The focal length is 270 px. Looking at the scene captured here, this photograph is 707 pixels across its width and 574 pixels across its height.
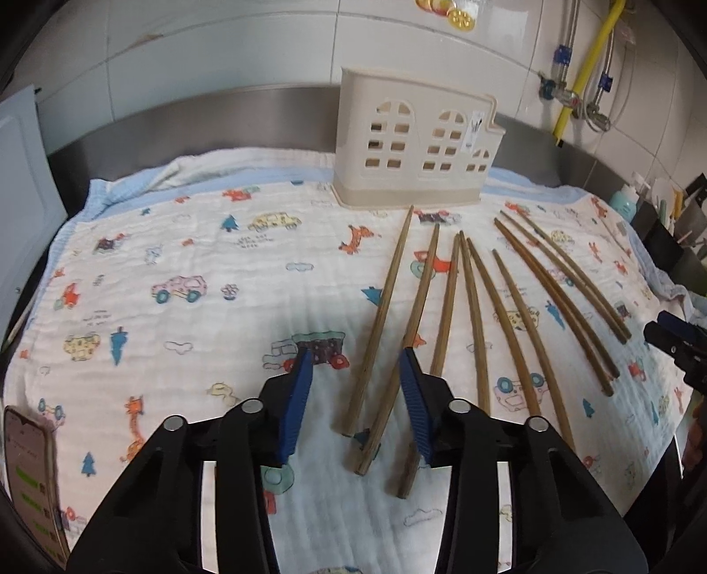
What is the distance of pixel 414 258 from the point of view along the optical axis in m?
0.236

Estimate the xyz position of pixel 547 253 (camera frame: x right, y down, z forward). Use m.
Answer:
(0.233, -0.040, 0.273)

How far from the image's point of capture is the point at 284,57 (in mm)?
248

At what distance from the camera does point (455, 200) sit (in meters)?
0.306

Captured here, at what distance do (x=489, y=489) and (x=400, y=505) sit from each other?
0.097m

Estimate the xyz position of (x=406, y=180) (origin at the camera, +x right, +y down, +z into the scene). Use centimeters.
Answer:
(5.2, -10.9, 26.6)

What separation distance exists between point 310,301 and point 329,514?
0.141m

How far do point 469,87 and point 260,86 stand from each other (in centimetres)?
31.0

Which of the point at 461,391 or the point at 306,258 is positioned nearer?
the point at 461,391

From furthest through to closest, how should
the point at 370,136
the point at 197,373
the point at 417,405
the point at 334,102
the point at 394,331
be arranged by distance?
the point at 334,102 → the point at 370,136 → the point at 394,331 → the point at 197,373 → the point at 417,405

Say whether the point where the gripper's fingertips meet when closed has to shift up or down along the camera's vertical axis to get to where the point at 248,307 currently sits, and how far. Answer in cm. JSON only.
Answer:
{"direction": "up", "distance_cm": 2.0}

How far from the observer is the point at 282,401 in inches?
3.17

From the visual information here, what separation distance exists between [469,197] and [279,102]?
27.1 centimetres

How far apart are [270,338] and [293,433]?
10.1cm

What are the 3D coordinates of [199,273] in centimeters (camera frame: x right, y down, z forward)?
(-12.9, -1.0, 19.8)

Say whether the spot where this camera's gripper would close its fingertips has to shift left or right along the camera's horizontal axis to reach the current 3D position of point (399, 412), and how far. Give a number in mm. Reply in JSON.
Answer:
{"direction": "right", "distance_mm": 25}

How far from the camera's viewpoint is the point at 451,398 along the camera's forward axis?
0.271 feet

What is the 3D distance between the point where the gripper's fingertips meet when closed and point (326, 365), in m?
0.040

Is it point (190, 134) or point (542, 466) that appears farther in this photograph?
point (190, 134)

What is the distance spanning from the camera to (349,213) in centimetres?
27.2

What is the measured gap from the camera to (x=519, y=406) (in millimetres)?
151

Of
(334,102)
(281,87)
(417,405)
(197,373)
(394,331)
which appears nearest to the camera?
(417,405)

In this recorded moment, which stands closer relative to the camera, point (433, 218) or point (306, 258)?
point (306, 258)

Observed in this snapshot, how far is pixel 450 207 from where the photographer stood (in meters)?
0.305

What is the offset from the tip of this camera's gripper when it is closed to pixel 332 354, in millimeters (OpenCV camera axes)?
(-15, 9, 38)

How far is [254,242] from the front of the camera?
22.8 cm

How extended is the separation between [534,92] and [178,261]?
23.35 inches
